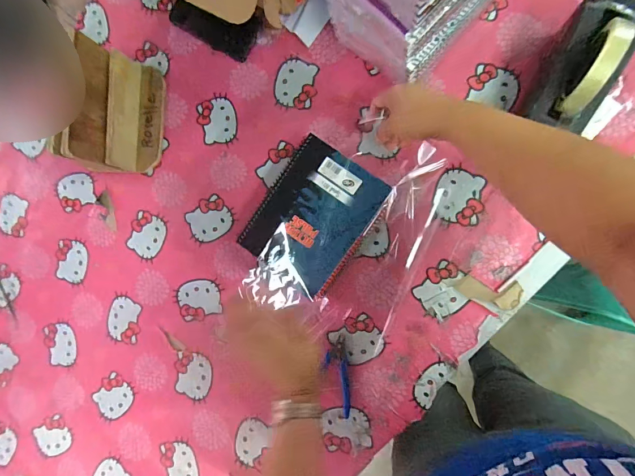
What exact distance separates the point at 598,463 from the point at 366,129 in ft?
1.491

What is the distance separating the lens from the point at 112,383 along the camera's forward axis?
2.057 feet

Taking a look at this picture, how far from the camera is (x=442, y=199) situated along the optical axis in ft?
1.696

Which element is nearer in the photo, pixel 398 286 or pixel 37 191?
pixel 398 286

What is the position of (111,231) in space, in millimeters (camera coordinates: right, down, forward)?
(-377, -12, 631)

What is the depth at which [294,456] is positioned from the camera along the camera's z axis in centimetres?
37.4

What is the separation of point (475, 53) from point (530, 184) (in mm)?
299

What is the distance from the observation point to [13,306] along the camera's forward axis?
2.193ft

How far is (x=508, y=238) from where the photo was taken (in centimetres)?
50.0

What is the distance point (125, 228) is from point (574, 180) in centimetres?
65.5

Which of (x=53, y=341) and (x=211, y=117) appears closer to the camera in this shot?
(x=211, y=117)

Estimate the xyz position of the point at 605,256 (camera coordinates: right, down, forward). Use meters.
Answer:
(0.217, 0.014, 0.260)

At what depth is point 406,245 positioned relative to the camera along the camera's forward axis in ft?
1.722

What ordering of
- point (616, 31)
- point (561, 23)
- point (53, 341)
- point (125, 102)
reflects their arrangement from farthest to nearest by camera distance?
point (53, 341) → point (125, 102) → point (561, 23) → point (616, 31)

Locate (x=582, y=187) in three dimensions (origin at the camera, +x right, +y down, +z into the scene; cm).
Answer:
(21.0, -4.0, 27.4)

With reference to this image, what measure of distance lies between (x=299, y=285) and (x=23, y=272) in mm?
573

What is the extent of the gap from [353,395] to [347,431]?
0.056 metres

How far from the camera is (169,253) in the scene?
2.002 feet

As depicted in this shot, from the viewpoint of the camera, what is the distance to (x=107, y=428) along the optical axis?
626mm

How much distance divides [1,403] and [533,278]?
97.4cm

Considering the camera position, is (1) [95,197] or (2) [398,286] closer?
(2) [398,286]

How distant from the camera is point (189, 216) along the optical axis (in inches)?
23.62

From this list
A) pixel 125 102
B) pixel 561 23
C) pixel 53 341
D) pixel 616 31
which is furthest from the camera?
pixel 53 341
